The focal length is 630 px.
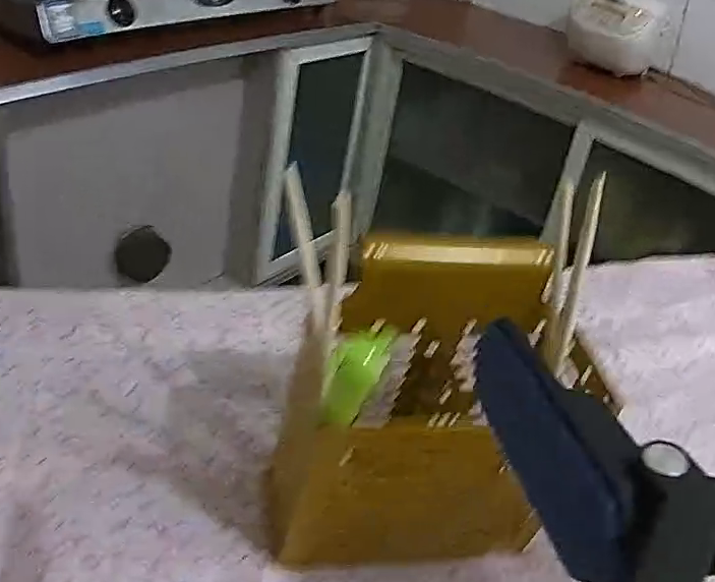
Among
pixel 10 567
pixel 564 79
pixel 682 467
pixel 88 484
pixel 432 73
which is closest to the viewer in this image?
pixel 682 467

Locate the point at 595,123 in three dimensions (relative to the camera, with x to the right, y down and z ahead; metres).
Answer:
(0.486, -0.306, 1.166)

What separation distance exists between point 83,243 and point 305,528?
93.8 centimetres

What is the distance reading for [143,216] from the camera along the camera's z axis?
1.18 m

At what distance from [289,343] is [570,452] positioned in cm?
38.5

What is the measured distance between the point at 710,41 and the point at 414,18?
835 mm

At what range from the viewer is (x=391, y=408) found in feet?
1.21

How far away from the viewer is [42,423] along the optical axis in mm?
355

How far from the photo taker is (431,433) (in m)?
0.27

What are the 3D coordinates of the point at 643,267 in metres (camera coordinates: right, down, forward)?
(0.326, -0.012, 0.665)

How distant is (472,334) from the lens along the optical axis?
1.133ft

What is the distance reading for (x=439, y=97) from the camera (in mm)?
1402

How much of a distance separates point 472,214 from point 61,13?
3.351ft

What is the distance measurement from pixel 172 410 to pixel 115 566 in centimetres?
12.0

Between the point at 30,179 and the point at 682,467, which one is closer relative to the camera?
the point at 682,467

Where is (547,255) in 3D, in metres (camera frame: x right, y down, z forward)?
(0.104, -0.015, 0.332)

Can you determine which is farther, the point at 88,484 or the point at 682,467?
the point at 88,484

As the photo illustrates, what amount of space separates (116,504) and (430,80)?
49.52 inches

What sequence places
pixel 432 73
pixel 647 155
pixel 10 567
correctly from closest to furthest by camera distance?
pixel 10 567 → pixel 647 155 → pixel 432 73

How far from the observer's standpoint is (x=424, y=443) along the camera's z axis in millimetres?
273

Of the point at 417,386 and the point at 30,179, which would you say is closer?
the point at 417,386

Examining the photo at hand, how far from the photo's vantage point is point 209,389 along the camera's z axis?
16.33 inches

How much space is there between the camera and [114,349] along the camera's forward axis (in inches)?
16.63
